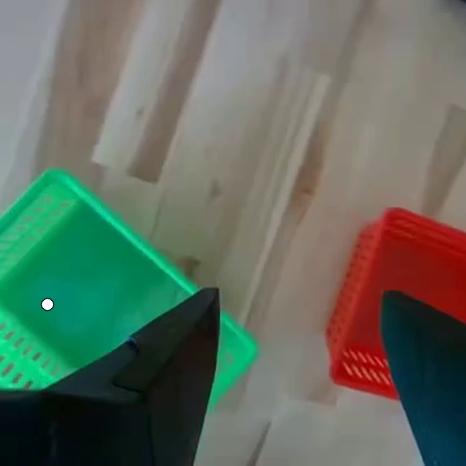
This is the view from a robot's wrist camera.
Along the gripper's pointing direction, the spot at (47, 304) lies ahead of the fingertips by 5.7 inches.
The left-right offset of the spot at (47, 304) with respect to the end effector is 6.2 inches to the left.
